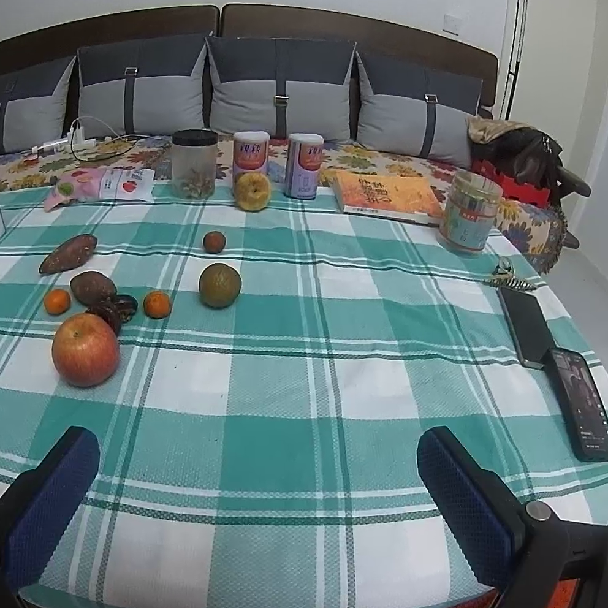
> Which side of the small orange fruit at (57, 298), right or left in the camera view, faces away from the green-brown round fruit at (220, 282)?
Left.
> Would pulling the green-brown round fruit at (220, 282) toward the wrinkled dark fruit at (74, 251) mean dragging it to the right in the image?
No.
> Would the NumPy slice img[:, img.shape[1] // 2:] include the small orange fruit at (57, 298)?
No.
